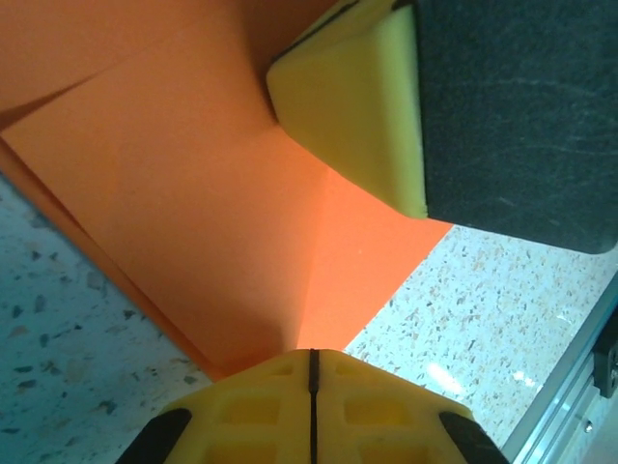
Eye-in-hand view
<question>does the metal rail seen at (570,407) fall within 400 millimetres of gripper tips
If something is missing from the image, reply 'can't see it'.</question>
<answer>Yep.</answer>
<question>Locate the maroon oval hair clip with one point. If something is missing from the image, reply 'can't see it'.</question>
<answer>can't see it</answer>
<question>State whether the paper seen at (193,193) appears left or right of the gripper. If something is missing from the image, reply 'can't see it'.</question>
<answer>Left.</answer>
